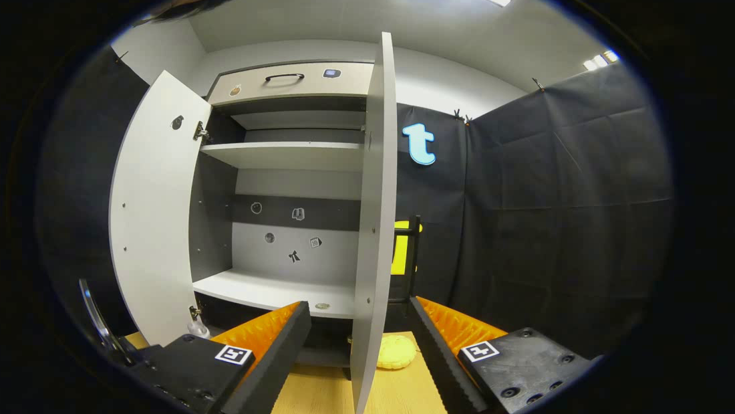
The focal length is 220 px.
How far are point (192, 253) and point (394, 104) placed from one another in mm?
631

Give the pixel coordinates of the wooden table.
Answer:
(327, 400)

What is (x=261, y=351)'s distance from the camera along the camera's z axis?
0.074 metres

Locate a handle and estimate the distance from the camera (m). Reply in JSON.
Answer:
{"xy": [285, 75], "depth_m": 0.452}

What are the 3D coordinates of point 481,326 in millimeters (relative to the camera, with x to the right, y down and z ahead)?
(63, 73, 87)

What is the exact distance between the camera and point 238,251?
70.7 cm

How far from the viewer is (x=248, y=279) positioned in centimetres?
60.2

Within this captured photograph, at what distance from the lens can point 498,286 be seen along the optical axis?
2.703 feet

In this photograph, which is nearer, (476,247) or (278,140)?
(278,140)

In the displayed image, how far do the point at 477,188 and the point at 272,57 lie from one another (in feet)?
6.560

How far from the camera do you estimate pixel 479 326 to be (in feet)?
0.286

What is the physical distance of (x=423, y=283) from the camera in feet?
3.531

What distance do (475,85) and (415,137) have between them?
124.1 centimetres

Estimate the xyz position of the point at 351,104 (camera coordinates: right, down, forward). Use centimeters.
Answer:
(-3.9, -31.8, 52.1)

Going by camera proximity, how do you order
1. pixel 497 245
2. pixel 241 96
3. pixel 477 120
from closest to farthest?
pixel 241 96
pixel 497 245
pixel 477 120

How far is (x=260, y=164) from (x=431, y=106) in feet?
3.714

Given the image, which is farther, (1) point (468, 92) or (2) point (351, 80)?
(1) point (468, 92)

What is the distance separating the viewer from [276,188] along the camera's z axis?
2.434 feet

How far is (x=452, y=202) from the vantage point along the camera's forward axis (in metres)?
1.124
